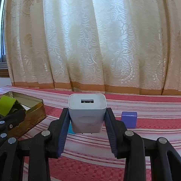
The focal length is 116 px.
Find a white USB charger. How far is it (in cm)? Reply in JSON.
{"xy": [87, 111], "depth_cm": 10.7}
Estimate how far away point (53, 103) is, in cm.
41.5
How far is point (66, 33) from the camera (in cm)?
50.9
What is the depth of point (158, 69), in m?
0.412
